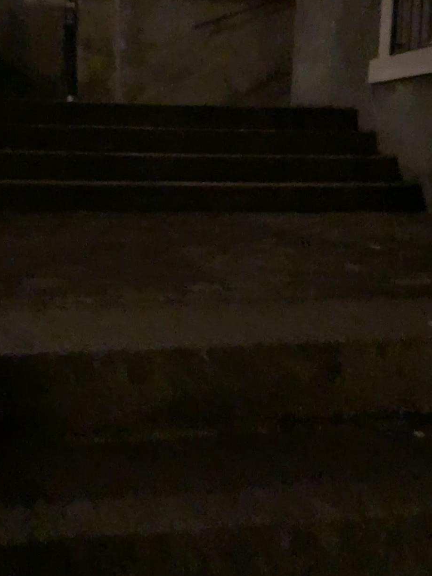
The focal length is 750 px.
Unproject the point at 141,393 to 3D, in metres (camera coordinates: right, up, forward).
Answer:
(-0.14, -0.19, 1.36)

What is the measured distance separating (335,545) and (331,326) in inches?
20.1

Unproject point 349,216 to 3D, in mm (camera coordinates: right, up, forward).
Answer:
(647, 347, 3700)

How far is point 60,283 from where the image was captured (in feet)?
6.08

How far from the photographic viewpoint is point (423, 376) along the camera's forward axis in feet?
4.94

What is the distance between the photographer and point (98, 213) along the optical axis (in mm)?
3544

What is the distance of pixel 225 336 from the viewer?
1.45 metres

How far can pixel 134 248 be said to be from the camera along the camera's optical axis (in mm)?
2473

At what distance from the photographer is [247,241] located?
108 inches

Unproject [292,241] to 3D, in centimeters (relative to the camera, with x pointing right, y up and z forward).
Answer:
(28, 17, 275)

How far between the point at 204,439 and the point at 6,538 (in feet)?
1.46

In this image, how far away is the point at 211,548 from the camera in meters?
1.12

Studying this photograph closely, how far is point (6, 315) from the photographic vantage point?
1.52 metres

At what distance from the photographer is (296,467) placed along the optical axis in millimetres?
1290
